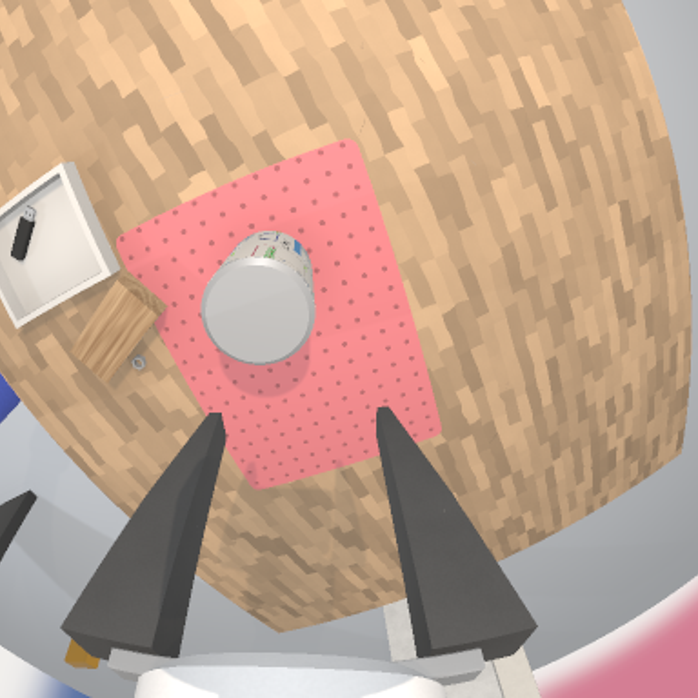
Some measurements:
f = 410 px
[request] Measure the sideways offset of the tray at (48, 246) from the jaws. I need it in cm. Roughly is fine. Count right as positive.
[reply] -25
[request] I need the distance from the fingertips to the plug at (24, 233). I need it in cm. Roughly is fine.
[reply] 34
[request] What lateral and vertical jog brings the TCP onto the line toward the point at (373, 271)? I need it in cm. Roughly is fine. Use signs: + is right and up.
[reply] [6, 0]
[request] How far off is the can at (260, 300) from the fingertips in each gripper direction? I need it in cm. Roughly is fine. Use signs: + is right and up and forward.
[reply] [-3, 2, 10]
[request] Say how far the tool tip is from the block at (117, 326). I need it in cm. Roughly is fine.
[reply] 25
[request] From the tips of the fingers, how far forward along the approach axis is the tray at (48, 246)? I need it in cm. Roughly is fine.
[reply] 21
